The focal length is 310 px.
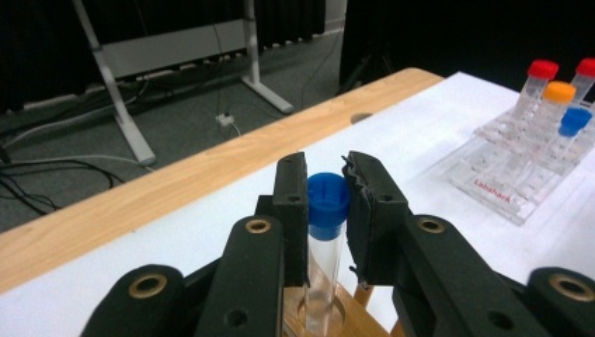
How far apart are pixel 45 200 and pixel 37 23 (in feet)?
3.058

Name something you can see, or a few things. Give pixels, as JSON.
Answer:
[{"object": "clear plastic tube rack", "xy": [515, 184]}]

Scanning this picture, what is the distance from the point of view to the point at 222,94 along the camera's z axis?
1.783 meters

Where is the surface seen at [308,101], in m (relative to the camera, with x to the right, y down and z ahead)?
(0.059, -0.384, 1.741)

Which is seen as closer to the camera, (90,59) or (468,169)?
(468,169)

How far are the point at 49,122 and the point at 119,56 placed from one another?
539mm

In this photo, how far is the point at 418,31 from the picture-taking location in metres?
1.199

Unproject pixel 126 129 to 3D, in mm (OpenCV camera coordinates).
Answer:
(-817, -188, 1453)

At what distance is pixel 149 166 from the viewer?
4.287 feet

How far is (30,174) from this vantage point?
1260mm

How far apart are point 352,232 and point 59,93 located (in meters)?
2.108

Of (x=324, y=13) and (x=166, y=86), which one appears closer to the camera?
(x=166, y=86)

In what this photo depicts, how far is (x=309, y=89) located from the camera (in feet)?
6.077

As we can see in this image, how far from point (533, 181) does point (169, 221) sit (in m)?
0.347

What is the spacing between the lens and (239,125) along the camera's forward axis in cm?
153.8

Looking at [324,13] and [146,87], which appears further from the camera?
[324,13]

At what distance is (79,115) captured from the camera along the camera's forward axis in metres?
1.563

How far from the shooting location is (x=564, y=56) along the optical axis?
2.539 feet
